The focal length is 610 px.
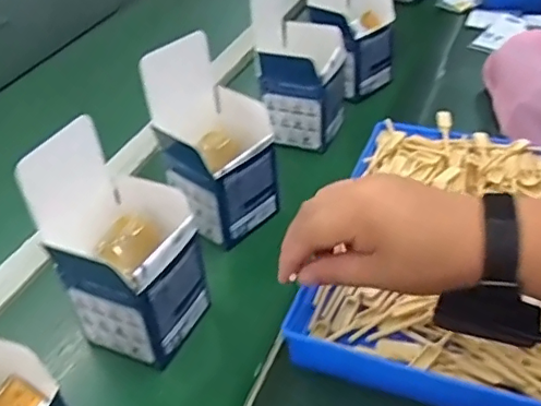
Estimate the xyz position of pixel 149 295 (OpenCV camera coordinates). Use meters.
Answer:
(-0.091, 0.070, 0.460)

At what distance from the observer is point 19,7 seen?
1.115 metres

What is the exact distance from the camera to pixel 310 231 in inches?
15.48

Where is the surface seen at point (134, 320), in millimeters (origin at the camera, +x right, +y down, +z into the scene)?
(-106, 91, 475)

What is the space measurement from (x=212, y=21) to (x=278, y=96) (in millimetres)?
753

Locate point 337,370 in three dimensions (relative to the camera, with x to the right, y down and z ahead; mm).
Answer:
(52, 130, 470)

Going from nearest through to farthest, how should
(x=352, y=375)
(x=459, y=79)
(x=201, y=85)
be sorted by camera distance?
(x=352, y=375), (x=201, y=85), (x=459, y=79)

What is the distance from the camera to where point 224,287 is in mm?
609

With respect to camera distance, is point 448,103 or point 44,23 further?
point 44,23

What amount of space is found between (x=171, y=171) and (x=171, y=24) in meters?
0.733

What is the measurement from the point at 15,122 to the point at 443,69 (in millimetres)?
775

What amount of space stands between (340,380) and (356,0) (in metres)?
0.537

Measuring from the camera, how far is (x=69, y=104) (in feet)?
3.803

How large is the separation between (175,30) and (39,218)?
87.6 centimetres

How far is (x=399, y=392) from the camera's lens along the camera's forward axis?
453 mm

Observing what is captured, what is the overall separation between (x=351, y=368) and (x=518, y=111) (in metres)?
0.377

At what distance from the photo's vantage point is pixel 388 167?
62.0 centimetres

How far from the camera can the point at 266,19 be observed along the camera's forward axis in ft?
2.275

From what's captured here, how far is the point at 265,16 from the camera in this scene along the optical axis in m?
0.690

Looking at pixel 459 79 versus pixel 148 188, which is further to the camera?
pixel 459 79

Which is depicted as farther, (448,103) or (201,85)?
(448,103)

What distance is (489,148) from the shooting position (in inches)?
24.40

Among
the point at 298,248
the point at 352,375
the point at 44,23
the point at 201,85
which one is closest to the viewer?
the point at 298,248
